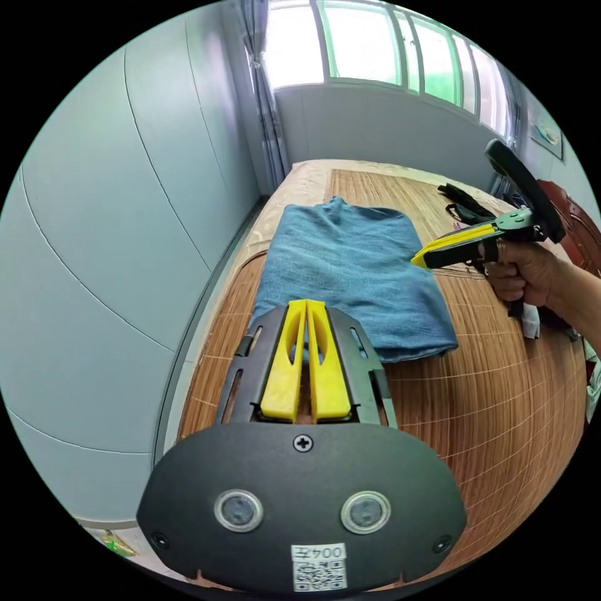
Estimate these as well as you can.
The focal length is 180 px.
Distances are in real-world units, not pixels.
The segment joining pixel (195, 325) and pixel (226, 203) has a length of 105.5 cm.
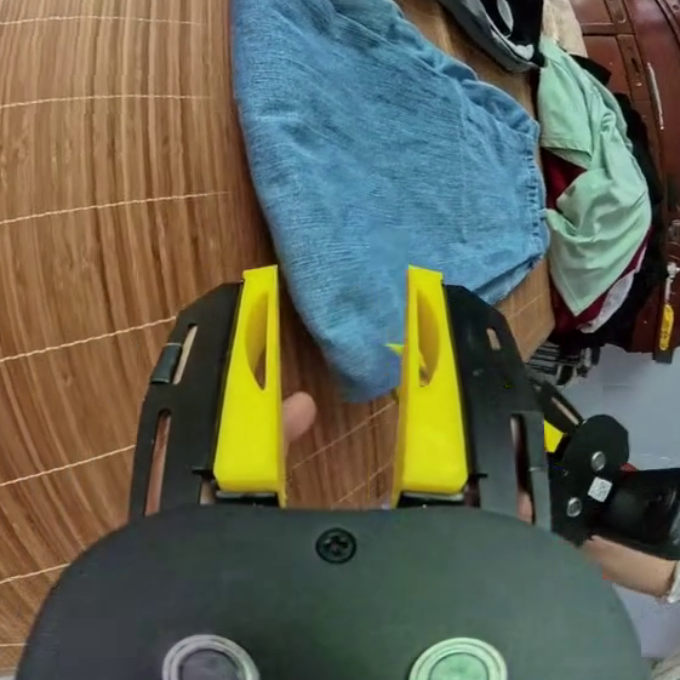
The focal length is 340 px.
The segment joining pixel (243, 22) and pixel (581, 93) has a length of 96.2 cm.
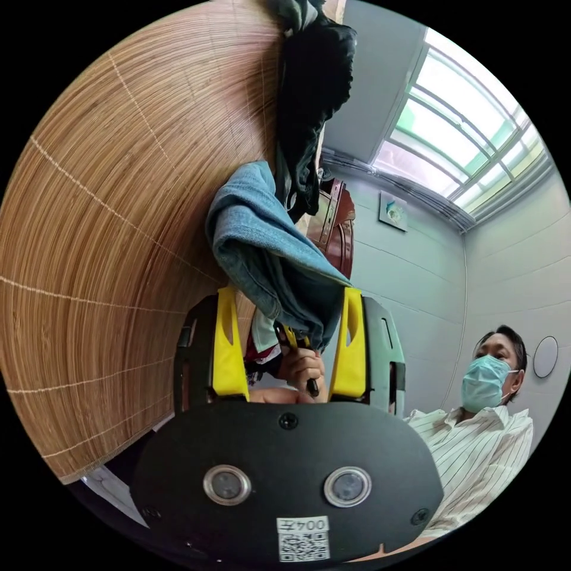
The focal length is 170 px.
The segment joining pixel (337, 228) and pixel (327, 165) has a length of 115.6 cm.
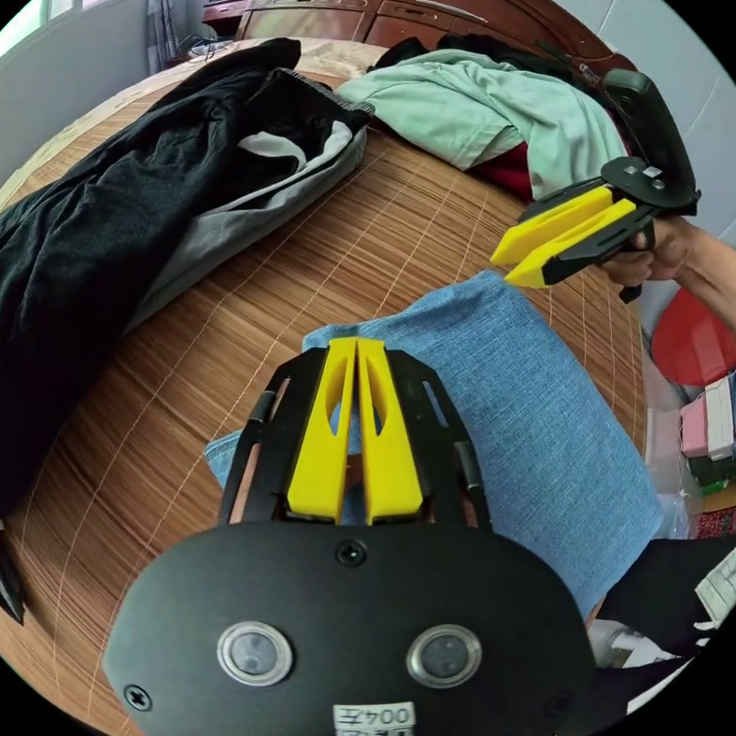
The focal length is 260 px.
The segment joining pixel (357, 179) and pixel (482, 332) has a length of 31.3 cm.
